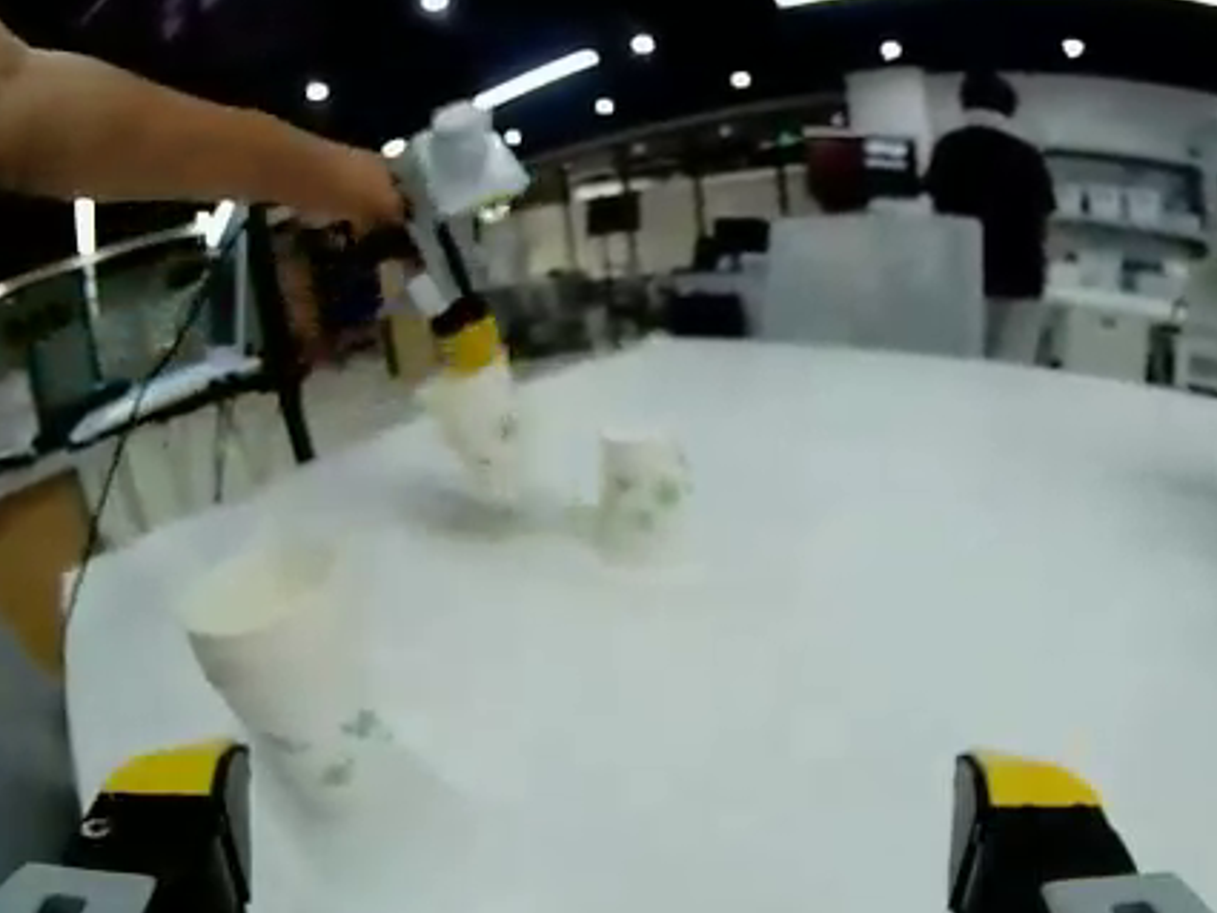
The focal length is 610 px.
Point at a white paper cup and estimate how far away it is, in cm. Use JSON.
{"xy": [471, 407], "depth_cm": 40.2}
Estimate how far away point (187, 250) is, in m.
4.782
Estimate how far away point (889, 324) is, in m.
0.994
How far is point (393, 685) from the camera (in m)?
0.309
